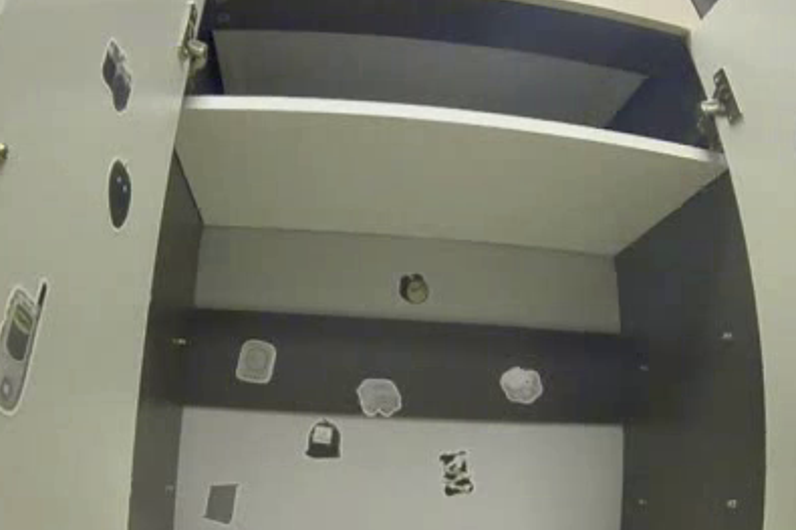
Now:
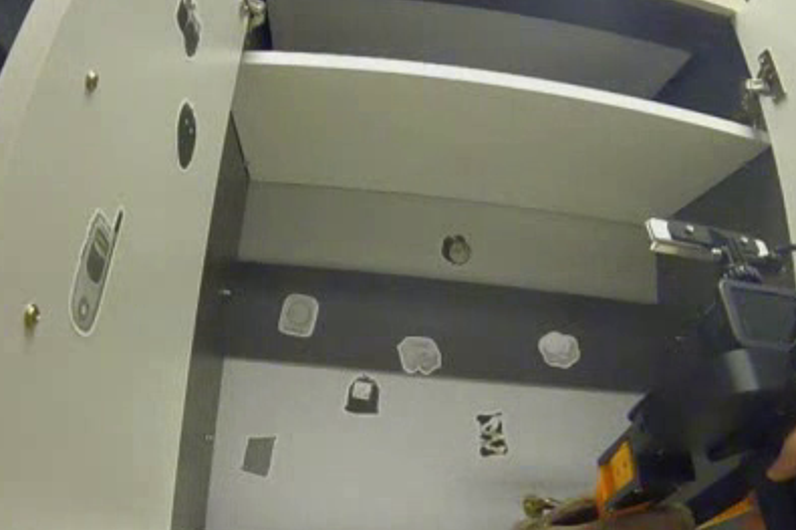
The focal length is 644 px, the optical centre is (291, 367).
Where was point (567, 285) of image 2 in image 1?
[527, 319]
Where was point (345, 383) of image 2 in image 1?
[305, 428]
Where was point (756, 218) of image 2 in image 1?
[716, 244]
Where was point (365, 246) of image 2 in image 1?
[319, 288]
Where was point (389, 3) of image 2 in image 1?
[336, 38]
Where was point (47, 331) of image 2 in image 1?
out of view
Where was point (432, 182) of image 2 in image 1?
[384, 220]
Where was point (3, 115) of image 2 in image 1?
out of view
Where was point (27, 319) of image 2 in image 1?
out of view
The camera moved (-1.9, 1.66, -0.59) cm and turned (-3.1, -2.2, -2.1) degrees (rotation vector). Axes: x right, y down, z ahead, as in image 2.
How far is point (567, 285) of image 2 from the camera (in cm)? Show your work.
In image 1: (527, 319)
Lens distortion: too large to triangulate
Estimated depth ≈ 66.6 cm
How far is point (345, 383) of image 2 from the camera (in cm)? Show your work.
In image 1: (305, 428)
Lens distortion: too large to triangulate
Estimated depth ≈ 67.2 cm
